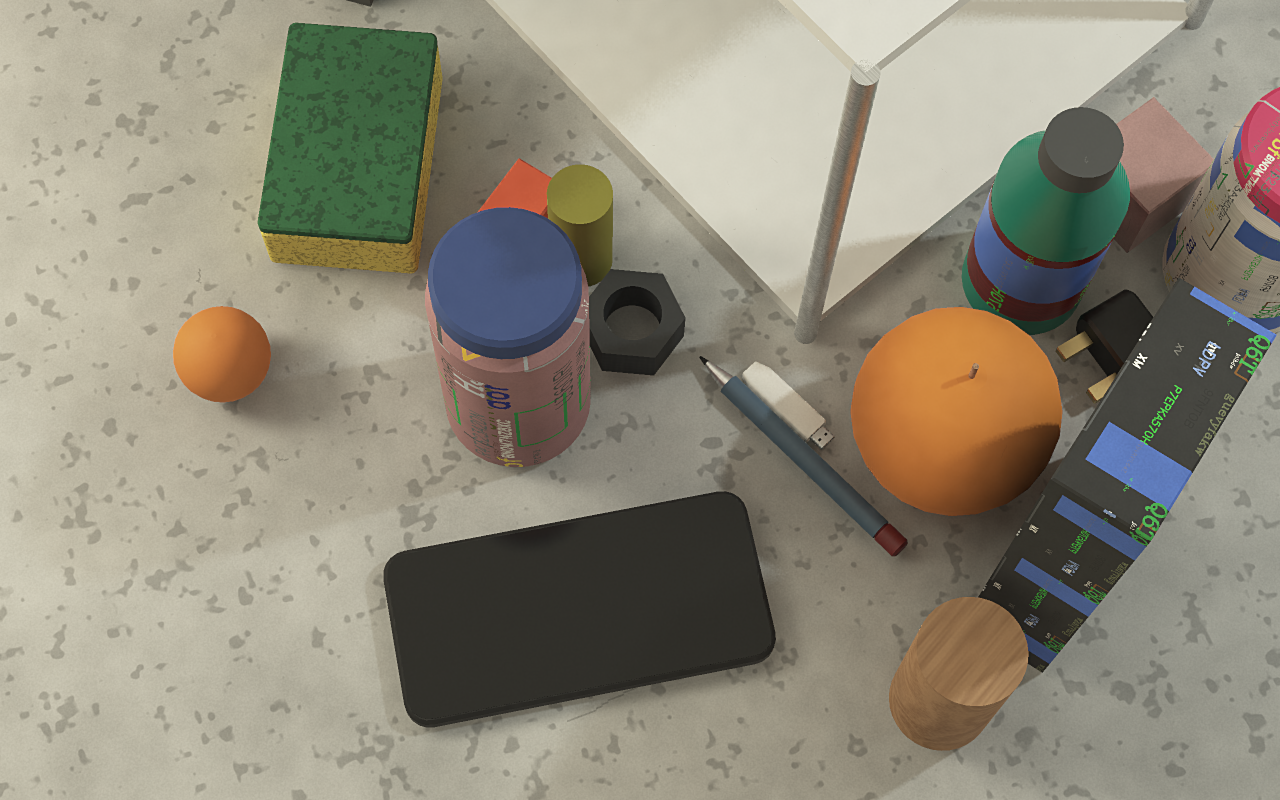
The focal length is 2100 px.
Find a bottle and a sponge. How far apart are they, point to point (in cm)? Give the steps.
Bottle: at (1048, 221), depth ≈ 81.1 cm
Sponge: at (351, 148), depth ≈ 88.5 cm
Difference across the image ≈ 28.2 cm
Depth difference = 88.5 - 81.1 = 7.4 cm
Total distance = sqrt(difference across the image^2 + depth difference^2) = sqrt(28.2^2 + 7.4^2) = 29.2 cm
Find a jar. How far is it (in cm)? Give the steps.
Position in the image: (511, 335)
Opposite edges: (432, 338), (589, 335)
Apparent span = sqrt((589 - 432)^2 + (338 - 335)^2) = 157 px
Real span ≈ 5.9 cm
Distance from the camera = focal length * real span / apparent span = 2100 * 5.9 / 157 = 78.9 cm
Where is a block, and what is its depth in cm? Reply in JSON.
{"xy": [1157, 171], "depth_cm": 88.4}
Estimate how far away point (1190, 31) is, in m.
0.95
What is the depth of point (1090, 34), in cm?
94.4
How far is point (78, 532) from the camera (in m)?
0.86
